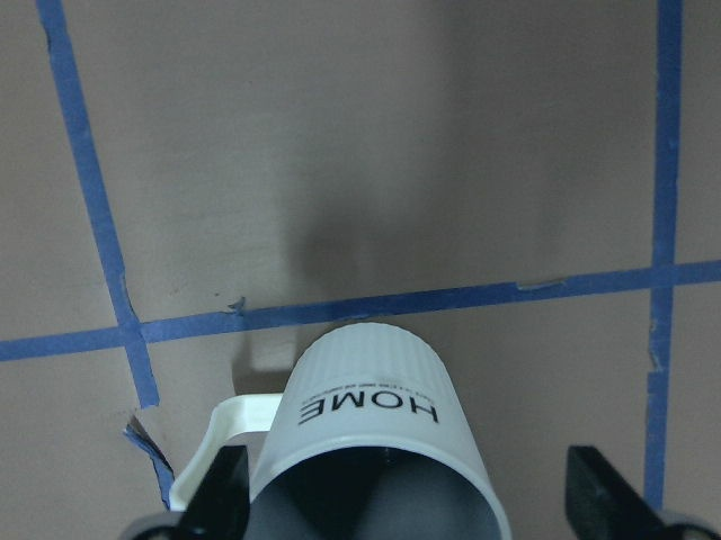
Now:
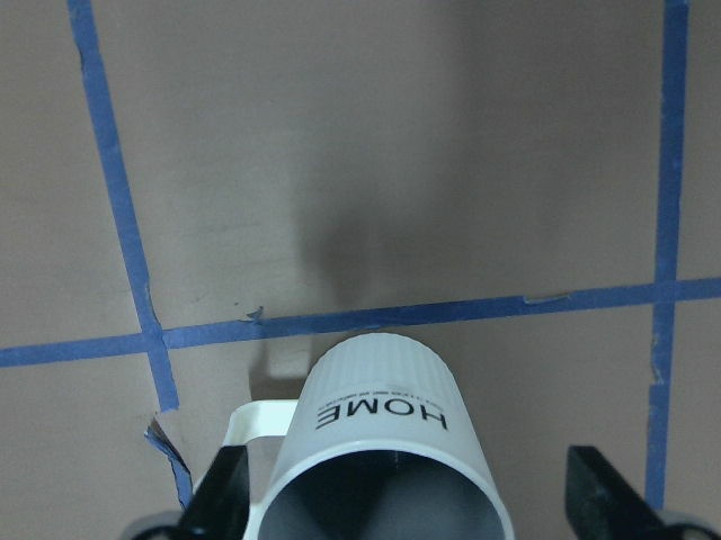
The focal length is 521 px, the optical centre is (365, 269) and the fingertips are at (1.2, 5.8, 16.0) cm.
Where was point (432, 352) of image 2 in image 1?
[422, 342]
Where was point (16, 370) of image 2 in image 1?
out of view
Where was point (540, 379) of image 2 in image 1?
[534, 368]
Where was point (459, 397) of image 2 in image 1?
[450, 388]
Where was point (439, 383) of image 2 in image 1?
[430, 373]
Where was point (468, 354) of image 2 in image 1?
[459, 343]
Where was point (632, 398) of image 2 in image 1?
[630, 386]
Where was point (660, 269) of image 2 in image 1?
[658, 253]
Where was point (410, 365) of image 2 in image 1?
[399, 355]
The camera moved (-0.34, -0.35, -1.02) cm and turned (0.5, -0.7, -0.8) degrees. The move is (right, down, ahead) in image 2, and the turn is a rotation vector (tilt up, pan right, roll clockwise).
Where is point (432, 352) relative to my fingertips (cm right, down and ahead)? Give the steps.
In image 1: (422, 342)
Lens distortion: small
Corrected for the turn = (422, 342) rotated by (-0.5, 0.7, 0.8) degrees = (427, 348)
Parallax in x = 427 - 432 = -5 px, too small to triangulate
Depth by eye ~ 24.4 cm
Right of the camera = (x - centre x) * depth / focal length = (432 - 365) * 24.4 / 521 = 3.1 cm
Down from the camera = (y - centre y) * depth / focal length = (352 - 269) * 24.4 / 521 = 3.9 cm
From the fingertips = (right, down, depth) - fingertips = (3.1, 3.9, 24.4) - (1.2, 5.8, 16.0) = (1.9, -1.9, 8.4) cm
Would closing now pinch that exact spot? no
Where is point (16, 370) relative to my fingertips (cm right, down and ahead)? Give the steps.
In image 1: out of view, so can't triangulate
Depth by eye ~ 26.1 cm
Right of the camera = (x - centre x) * depth / focal length = (16 - 365) * 26.1 / 521 = -17.5 cm
Down from the camera = (y - centre y) * depth / focal length = (370 - 269) * 26.1 / 521 = 5.1 cm
From the fingertips = (right, down, depth) - fingertips = (-17.5, 5.1, 26.1) - (1.2, 5.8, 16.0) = (-18.7, -0.7, 10.1) cm
Would closing now pinch that exact spot? no
